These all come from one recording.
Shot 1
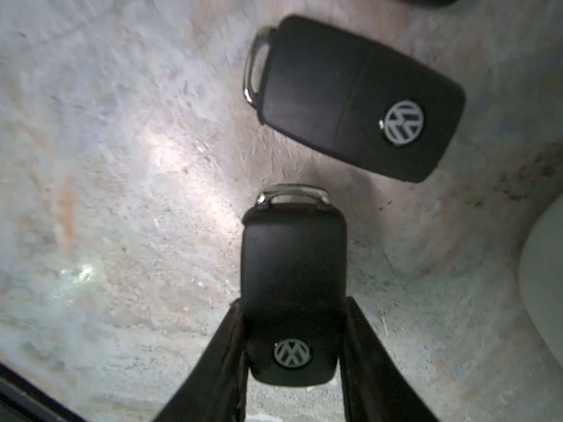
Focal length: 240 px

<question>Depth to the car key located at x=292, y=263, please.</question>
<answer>Somewhere near 7.5 cm.</answer>
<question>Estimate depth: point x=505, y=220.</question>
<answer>Looks like 9.6 cm.</answer>
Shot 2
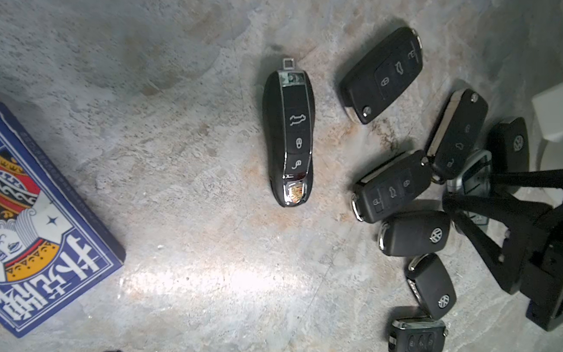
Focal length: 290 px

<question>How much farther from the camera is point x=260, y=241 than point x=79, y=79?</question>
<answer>Point x=260, y=241 sits 5.4 cm further back.</answer>
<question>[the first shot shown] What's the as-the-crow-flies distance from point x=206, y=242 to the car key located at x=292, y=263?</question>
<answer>It comes to 4.4 cm.</answer>
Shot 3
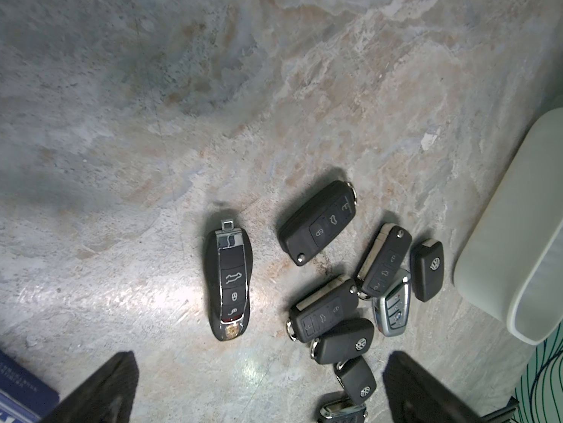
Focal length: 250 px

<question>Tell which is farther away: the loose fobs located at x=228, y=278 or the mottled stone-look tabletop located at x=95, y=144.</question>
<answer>I'd go with the loose fobs.</answer>
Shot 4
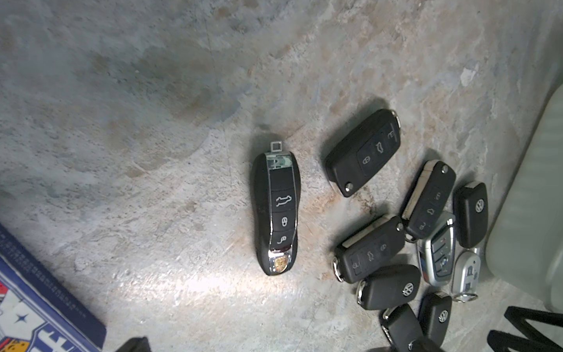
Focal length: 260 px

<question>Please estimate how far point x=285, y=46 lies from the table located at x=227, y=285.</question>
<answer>It's about 14.6 cm.</answer>
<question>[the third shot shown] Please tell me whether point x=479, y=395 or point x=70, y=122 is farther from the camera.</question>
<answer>Point x=479, y=395 is further away.</answer>
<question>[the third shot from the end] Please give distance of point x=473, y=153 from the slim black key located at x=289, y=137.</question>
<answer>I get 17.4 cm.</answer>
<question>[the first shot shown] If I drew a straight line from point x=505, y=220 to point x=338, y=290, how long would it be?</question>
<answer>I'd say 8.0 cm.</answer>
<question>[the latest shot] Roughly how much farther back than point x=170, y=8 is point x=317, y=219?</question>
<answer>6.0 cm behind.</answer>
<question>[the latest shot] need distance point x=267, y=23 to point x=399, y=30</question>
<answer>Estimated: 10.2 cm.</answer>
